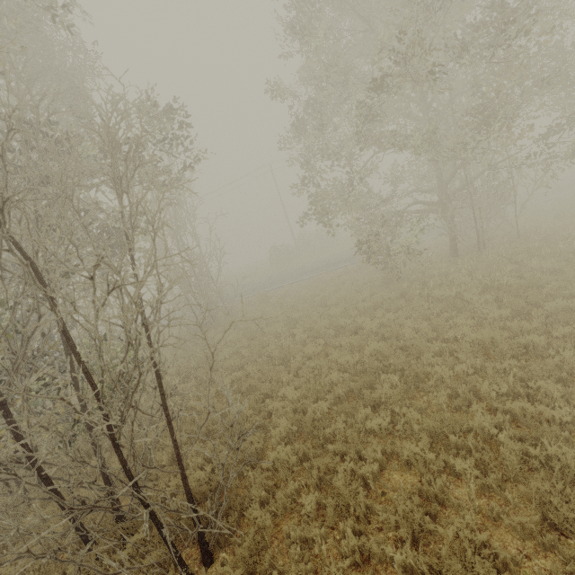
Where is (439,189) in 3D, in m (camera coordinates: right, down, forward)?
(7.63, -4.93, 14.41)

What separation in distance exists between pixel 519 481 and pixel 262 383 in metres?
6.60

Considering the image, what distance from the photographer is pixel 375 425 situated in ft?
19.3

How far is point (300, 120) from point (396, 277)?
909cm

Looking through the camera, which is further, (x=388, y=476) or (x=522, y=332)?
(x=522, y=332)

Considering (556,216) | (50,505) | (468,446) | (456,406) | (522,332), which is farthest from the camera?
(556,216)

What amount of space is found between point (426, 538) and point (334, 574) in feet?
4.68

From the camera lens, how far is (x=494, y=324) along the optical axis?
8.09 m

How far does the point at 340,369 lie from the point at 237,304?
14.2m

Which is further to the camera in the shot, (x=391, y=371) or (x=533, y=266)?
(x=533, y=266)

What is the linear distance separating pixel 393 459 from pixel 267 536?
262 cm

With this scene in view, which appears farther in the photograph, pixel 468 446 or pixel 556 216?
pixel 556 216

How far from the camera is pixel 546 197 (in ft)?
71.3

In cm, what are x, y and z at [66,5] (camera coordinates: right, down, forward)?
(-490, -626, 639)

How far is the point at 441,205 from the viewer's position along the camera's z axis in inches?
566

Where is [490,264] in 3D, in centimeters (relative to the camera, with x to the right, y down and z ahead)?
(897, -101, 1268)

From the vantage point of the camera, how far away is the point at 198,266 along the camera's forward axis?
695 inches

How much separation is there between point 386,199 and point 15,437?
1701 centimetres

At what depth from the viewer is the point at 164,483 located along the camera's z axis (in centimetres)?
641

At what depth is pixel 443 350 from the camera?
820 cm

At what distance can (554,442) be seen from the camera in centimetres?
423

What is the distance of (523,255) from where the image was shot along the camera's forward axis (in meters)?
11.9

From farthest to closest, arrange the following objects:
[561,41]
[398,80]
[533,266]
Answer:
[561,41] → [533,266] → [398,80]
